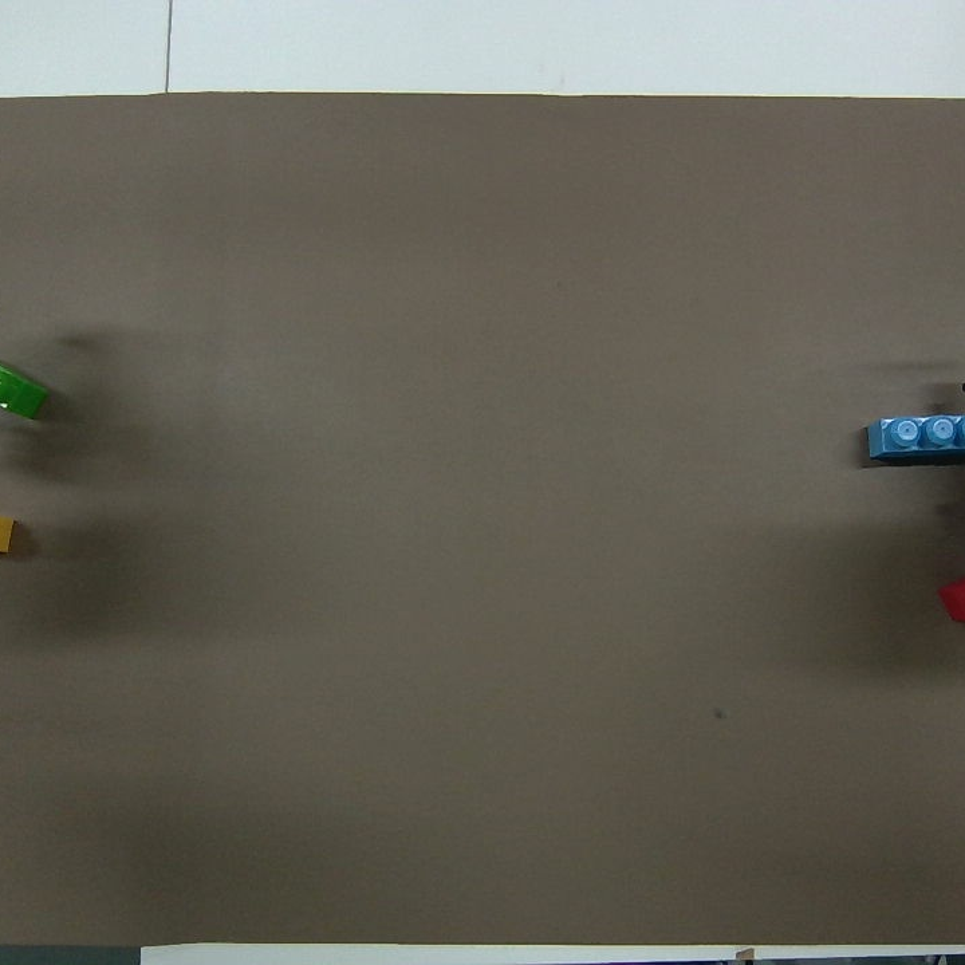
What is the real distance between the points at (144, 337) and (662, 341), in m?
0.494
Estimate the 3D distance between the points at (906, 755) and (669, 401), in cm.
38.8
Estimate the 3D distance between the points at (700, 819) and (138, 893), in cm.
50.1
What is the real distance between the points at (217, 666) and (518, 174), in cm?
54.5
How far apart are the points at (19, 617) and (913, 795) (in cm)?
83.0
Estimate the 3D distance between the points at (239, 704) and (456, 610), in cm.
21.5
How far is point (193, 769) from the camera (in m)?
0.825
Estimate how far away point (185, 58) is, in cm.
90.9
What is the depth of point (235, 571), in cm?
84.8
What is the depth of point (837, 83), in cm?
90.4
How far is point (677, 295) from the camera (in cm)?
88.1
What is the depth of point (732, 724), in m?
0.836
